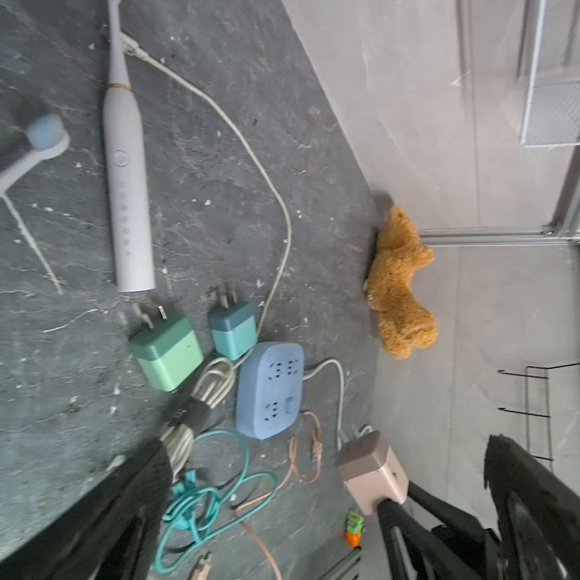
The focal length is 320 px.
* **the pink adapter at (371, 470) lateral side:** Right.
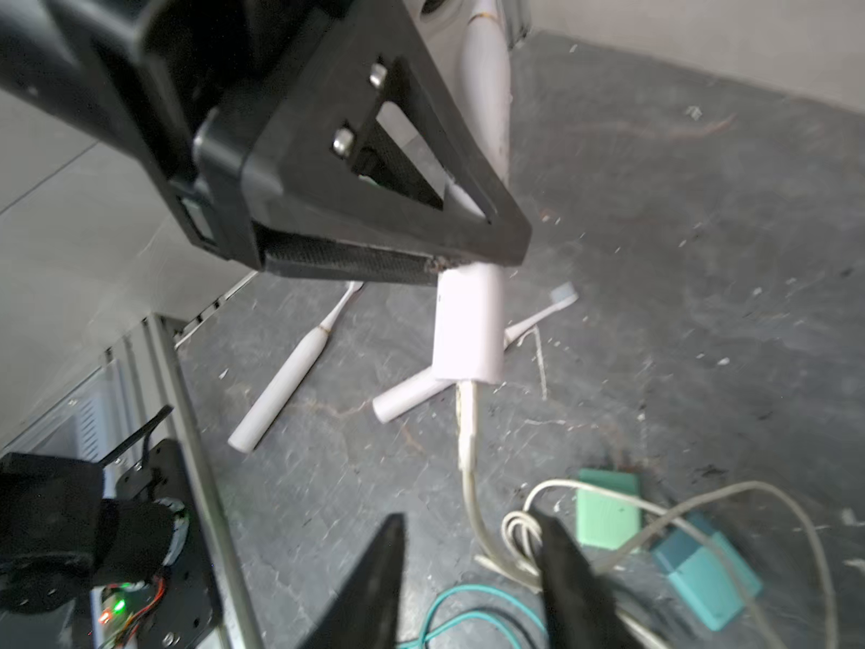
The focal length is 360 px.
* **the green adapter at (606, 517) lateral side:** Right.
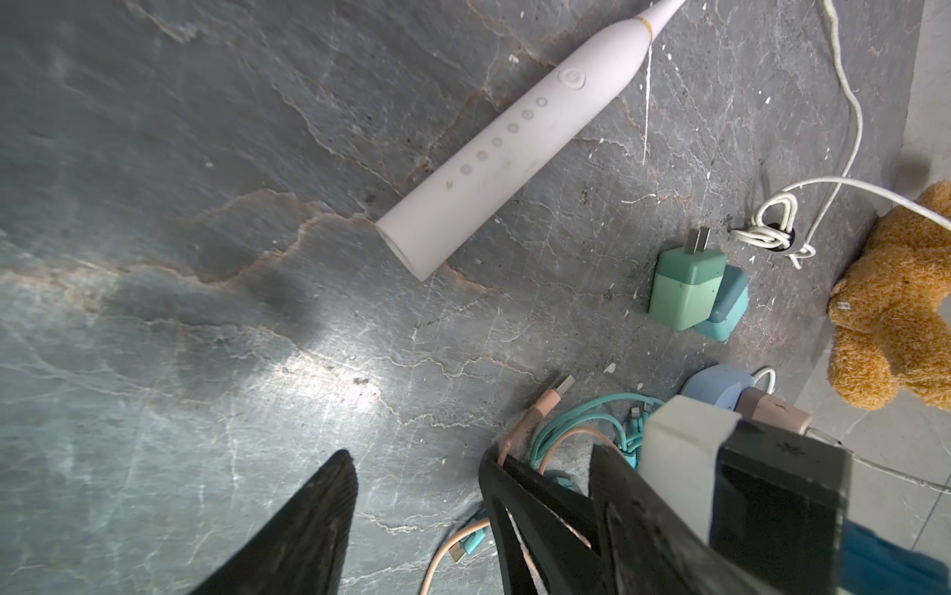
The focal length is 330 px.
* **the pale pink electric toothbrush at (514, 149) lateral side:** Right.
